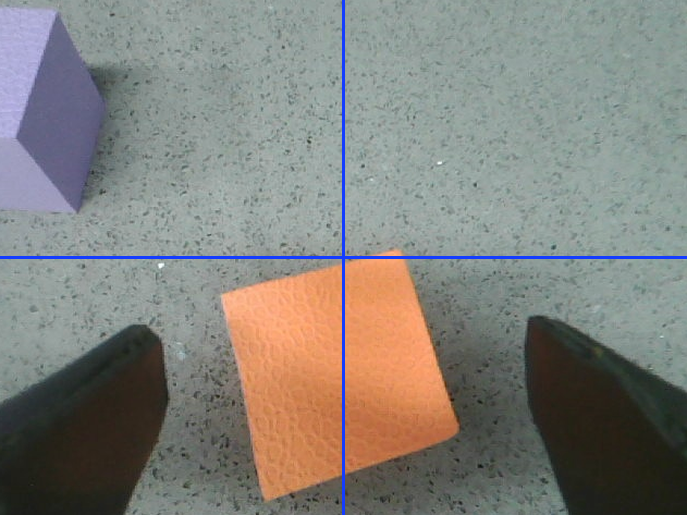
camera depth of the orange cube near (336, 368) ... 6 inches
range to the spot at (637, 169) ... 11 inches
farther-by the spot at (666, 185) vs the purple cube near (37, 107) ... 3 inches
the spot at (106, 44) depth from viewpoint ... 11 inches
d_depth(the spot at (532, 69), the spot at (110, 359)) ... 8 inches
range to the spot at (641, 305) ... 9 inches
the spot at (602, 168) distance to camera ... 10 inches
